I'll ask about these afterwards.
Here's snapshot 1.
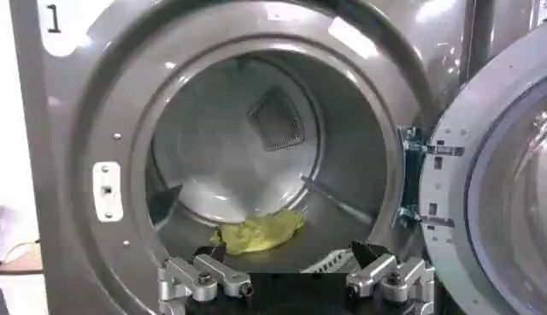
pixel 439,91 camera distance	19.6 centimetres
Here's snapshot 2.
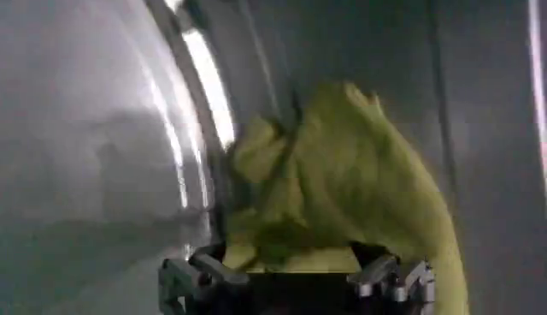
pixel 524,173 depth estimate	21.4 centimetres
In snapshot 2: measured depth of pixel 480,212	22.9 centimetres
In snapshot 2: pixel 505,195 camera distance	22.0 centimetres
